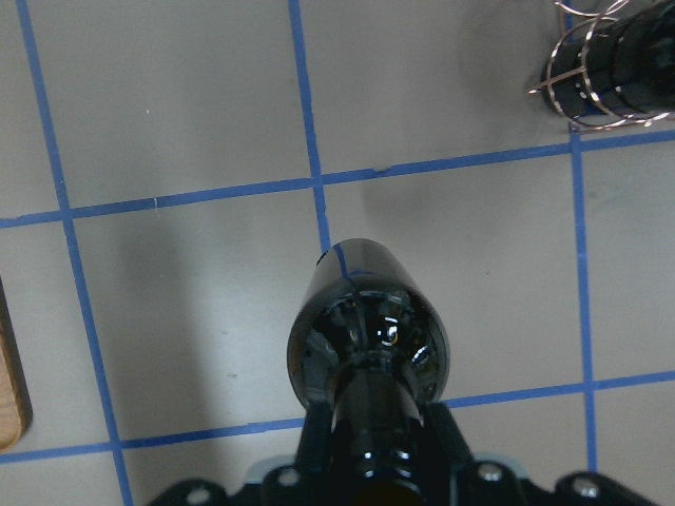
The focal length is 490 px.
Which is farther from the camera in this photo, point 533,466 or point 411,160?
point 533,466

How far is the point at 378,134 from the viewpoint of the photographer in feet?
1.490

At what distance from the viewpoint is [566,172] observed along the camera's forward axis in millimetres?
461

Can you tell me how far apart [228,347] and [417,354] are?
32.2 centimetres

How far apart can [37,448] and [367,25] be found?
1.748 feet

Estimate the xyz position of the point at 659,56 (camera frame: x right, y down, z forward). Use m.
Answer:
(0.188, -0.115, 0.288)

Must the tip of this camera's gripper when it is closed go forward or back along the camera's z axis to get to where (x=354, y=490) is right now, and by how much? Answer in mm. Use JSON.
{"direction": "back", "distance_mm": 44}

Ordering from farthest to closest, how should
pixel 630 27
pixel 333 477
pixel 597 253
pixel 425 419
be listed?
pixel 597 253, pixel 630 27, pixel 425 419, pixel 333 477

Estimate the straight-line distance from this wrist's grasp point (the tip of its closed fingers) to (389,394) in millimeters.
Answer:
13

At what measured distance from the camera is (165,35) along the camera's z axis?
1.441ft

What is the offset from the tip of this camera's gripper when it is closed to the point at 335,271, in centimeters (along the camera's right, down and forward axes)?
(-1.5, -4.9, 9.3)

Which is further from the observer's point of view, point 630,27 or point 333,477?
point 630,27

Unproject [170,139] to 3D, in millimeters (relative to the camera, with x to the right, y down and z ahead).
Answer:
(-161, -103, 453)

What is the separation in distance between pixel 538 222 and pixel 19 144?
0.495m

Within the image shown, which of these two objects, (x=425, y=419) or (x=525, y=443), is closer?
(x=425, y=419)

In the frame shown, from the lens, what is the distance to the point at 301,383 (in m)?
0.214

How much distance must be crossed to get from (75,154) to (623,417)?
60.1 cm

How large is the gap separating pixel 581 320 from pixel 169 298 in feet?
1.336

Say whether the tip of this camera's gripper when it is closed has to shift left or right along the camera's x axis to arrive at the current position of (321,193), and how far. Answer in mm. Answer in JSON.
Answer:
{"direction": "left", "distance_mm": 32}

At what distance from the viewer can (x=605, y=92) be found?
0.336 metres

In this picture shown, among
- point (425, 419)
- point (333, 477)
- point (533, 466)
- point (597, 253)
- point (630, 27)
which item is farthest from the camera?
point (533, 466)

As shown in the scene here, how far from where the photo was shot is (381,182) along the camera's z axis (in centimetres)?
46.1

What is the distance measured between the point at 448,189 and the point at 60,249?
37.7 cm

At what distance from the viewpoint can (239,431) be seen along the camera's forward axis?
49.8 cm

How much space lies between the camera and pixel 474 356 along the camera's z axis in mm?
487

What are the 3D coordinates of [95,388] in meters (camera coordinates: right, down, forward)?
(-0.250, 0.140, 0.490)

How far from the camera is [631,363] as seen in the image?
1.608ft
